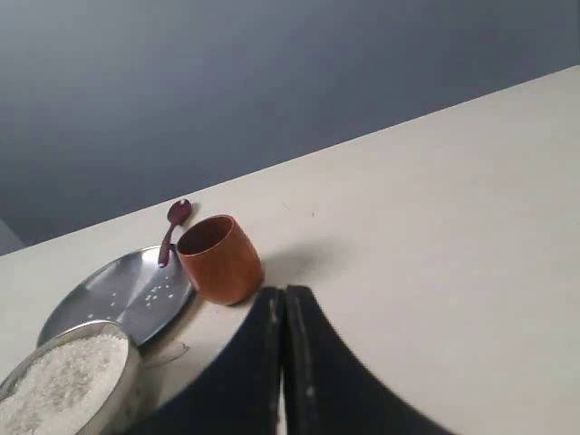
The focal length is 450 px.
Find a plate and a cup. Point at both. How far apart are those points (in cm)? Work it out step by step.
Plate: pixel (133, 294), depth ≈ 55.5 cm
Cup: pixel (216, 253), depth ≈ 42.4 cm
Difference in the image plane ≈ 13.9 cm
Depth difference = 55.5 - 42.4 = 13.1 cm
Straight-line distance = √(difference in the image plane² + depth difference²) = √(13.9² + 13.1²) = 19.1 cm
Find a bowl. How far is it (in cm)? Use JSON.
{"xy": [121, 408], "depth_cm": 34.2}
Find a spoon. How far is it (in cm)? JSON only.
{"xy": [182, 208], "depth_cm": 69.0}
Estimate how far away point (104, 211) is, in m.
1.106
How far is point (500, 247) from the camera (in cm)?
39.4
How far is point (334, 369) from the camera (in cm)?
7.8
